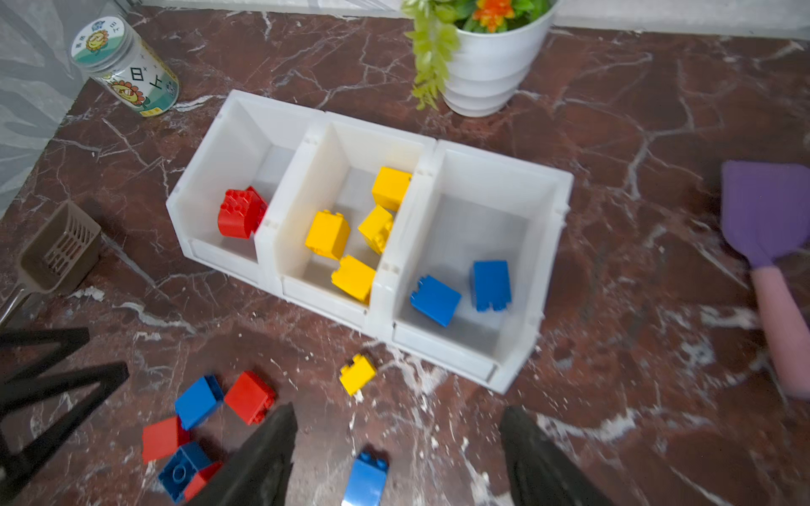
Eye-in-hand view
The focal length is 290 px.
**Question:** To crop the blue brick at pixel (490,290) out of this picture while leaving the yellow brick at pixel (327,238) in, which edge, right or left, should the crop come from?
Options: left | right
**Answer:** right

**Question:** If the yellow brick at pixel (327,238) were turned to face toward the blue brick at pixel (490,290), which way would it face in the image, left or right?
Options: left | right
**Answer:** right

